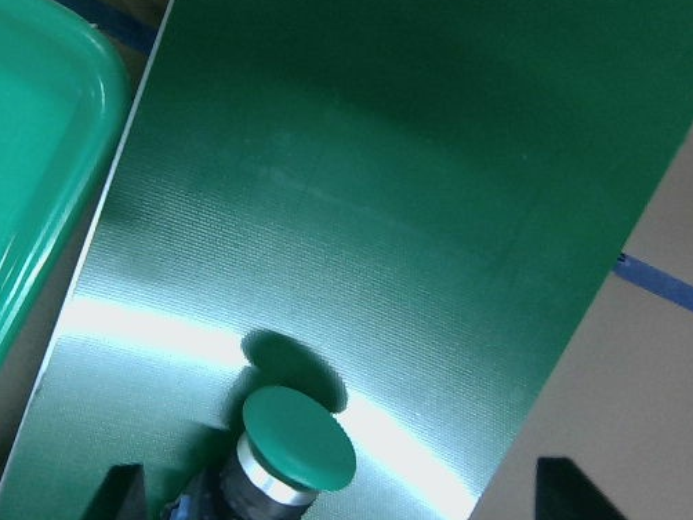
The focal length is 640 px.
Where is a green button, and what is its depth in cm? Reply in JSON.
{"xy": [293, 431], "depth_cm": 19.0}
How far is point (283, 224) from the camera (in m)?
0.187
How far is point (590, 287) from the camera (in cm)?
19.5
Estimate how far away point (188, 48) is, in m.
0.173
